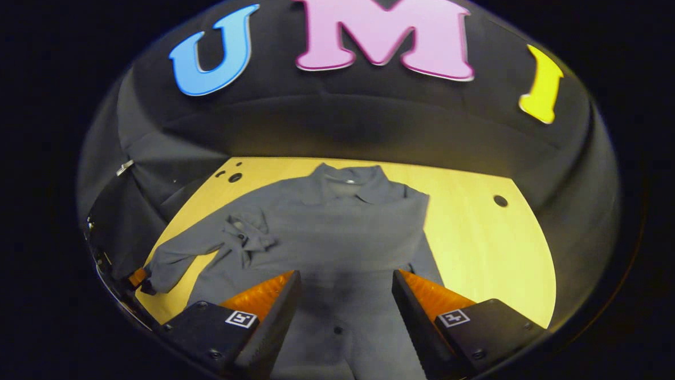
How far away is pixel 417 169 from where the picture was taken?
530 millimetres

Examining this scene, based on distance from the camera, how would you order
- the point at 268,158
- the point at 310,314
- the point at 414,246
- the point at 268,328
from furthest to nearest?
1. the point at 268,158
2. the point at 414,246
3. the point at 310,314
4. the point at 268,328

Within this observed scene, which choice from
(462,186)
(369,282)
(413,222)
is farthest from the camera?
(462,186)

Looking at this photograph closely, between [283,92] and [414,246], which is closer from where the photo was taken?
[414,246]

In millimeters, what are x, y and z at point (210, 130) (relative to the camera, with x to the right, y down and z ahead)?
(-458, -244, 508)

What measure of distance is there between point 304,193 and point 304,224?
0.374 ft

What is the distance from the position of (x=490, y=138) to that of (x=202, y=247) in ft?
2.71

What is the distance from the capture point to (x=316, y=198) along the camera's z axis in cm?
45.6

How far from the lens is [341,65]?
29.0 centimetres

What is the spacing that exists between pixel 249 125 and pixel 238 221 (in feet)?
1.09

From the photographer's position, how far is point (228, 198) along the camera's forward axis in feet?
1.64

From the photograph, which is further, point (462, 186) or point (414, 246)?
point (462, 186)

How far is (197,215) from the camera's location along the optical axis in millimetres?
455

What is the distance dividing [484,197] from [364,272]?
0.43 metres

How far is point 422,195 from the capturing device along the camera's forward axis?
1.340 feet

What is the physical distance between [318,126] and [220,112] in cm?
32.5

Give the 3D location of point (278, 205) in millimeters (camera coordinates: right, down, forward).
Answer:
(-149, 42, 444)

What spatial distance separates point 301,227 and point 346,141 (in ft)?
0.98

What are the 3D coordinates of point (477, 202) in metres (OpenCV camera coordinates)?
(0.388, 0.034, 0.399)

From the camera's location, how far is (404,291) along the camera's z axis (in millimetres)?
100

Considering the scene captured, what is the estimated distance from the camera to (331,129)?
1.557 feet

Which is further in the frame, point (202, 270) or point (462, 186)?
point (462, 186)

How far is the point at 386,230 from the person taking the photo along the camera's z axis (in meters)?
0.35
